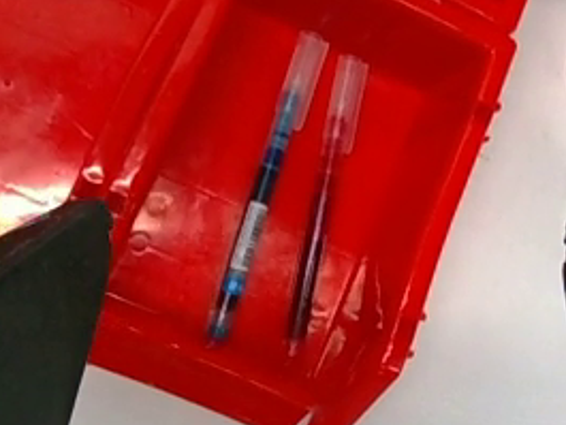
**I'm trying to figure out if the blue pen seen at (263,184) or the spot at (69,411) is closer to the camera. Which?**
The spot at (69,411)

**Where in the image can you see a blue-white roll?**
Not in frame

